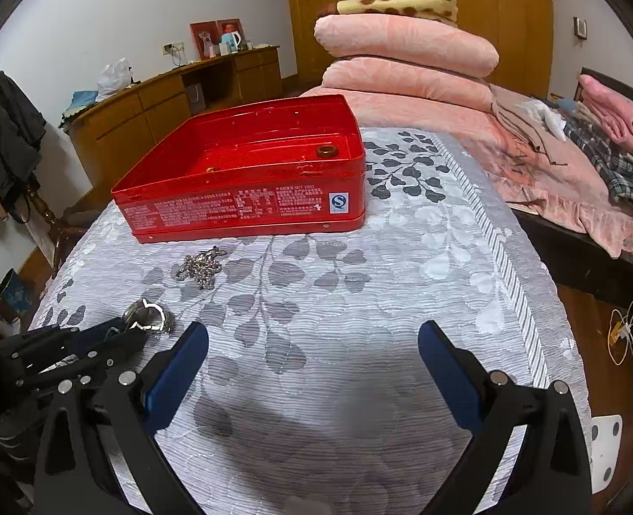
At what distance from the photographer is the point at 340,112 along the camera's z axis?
333 millimetres

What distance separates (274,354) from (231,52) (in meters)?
2.459

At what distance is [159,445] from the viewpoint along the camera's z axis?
105 millimetres

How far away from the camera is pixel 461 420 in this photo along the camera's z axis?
6.3 centimetres

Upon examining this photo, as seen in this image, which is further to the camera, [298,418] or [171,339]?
[171,339]

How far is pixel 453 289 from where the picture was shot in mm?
169

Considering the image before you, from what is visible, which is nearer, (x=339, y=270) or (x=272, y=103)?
(x=339, y=270)

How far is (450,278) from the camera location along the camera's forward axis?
17.6 centimetres

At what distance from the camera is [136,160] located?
124.0 centimetres

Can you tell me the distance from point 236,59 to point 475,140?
2.082 m

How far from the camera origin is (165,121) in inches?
52.01

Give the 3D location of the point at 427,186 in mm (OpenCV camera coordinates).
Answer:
(123, -78, 259)

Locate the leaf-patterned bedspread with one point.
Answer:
(397, 272)

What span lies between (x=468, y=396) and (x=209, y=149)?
17.65 inches

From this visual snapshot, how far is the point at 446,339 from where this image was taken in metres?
0.088

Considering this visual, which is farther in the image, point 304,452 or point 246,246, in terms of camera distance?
point 246,246

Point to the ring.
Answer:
(326, 150)

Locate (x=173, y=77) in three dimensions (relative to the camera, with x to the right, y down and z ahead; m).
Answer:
(-0.958, -1.208, 1.225)

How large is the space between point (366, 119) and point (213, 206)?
24.17 inches
